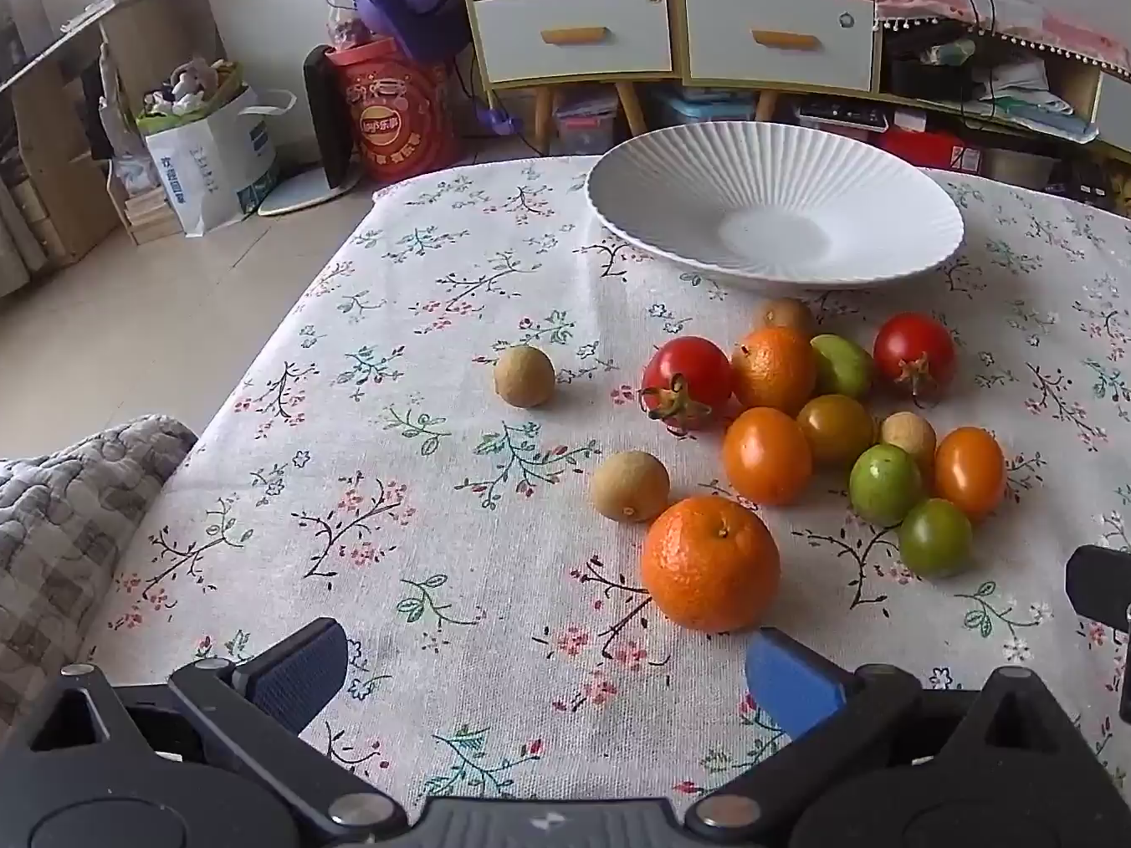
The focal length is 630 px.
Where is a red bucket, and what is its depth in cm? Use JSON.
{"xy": [396, 99], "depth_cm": 110.4}
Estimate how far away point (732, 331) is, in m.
0.275
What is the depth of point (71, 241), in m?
1.428
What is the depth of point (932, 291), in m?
0.277
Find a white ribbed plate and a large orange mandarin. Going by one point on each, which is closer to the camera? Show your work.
White ribbed plate: at (763, 205), depth ≈ 33.6 cm
Large orange mandarin: at (712, 560), depth ≈ 17.0 cm
Compare the depths: 17.0 < 33.6
Answer: large orange mandarin
